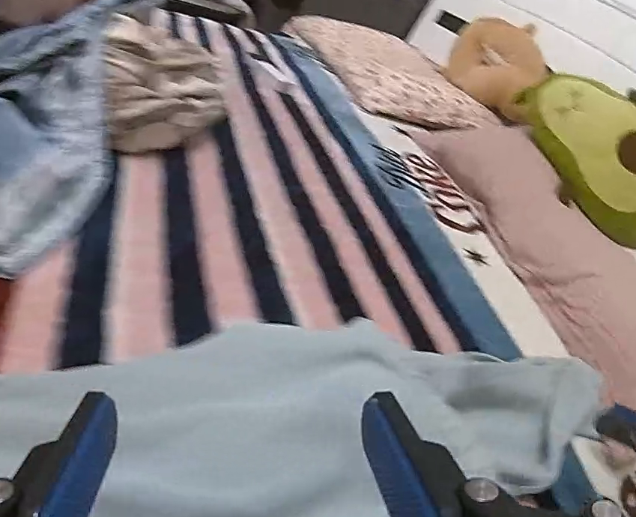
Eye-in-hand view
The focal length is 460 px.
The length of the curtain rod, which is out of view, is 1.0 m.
closer to camera: the beige garment at (162, 97) or the avocado plush at (611, 157)? beige garment
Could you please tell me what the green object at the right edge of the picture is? It is a plush toy that looks like an avocado.
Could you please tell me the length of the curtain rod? The curtain rod is 1.0 m long.
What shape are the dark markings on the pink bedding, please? Long, straight stripes
Which is nearer in depth, the bear plush at (499, 60) or the spot at pixel (506, 239)? spot at pixel (506, 239)
At what distance from the camera does the denim garment at (19, 165) appear (cm)? Roughly is fine. Leave out the unit. 28
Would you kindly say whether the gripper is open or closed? It is open.
